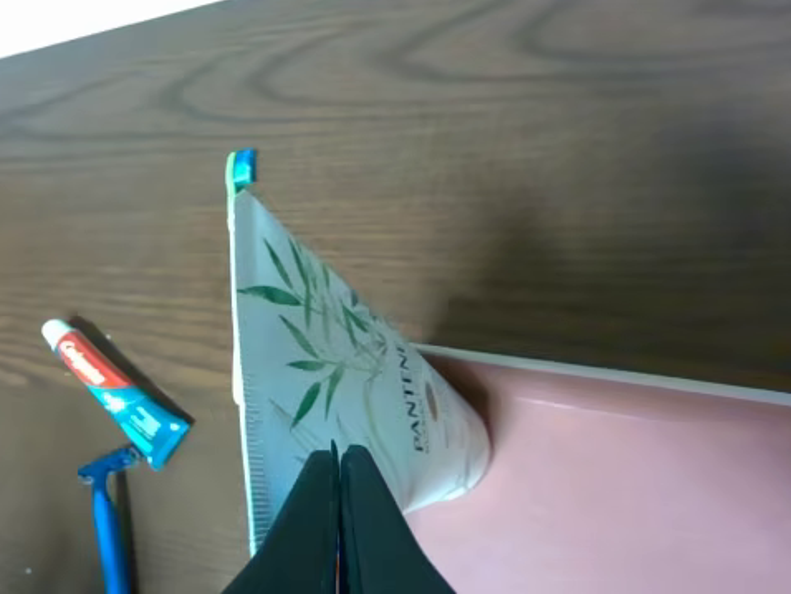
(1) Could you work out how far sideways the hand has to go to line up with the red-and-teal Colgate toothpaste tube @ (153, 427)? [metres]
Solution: Left by 0.117 meters.
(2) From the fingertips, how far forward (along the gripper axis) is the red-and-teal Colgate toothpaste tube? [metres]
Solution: 0.199 meters.
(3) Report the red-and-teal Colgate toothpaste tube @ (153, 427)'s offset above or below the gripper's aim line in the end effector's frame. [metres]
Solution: Down by 0.146 meters.
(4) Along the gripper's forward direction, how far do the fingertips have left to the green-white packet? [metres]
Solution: 0.033 meters.
